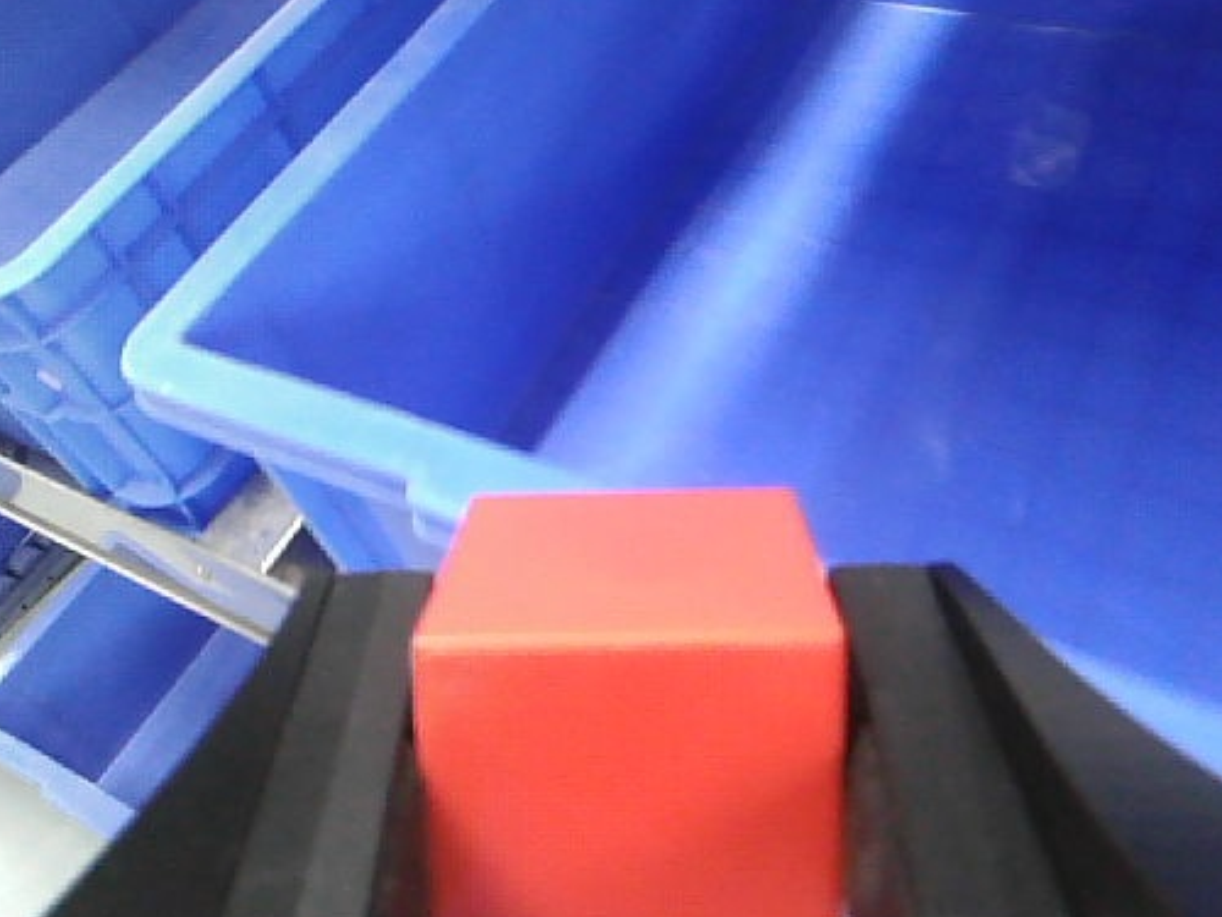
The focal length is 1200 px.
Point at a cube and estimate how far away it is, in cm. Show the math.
Position in the image: (626, 607)
Edge pixels: (414, 718), (846, 718)
Apparent size = 846 - 414 = 432 px
Real size ≈ 3.4 cm
Distance from the camera = focal length · real size / apparent size = 1200 · 3.4 / 432 = 9.4 cm
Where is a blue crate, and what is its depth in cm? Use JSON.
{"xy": [306, 419], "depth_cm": 32.2}
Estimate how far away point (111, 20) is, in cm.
73.9
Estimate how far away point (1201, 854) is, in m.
0.069
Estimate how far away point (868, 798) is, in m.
0.090
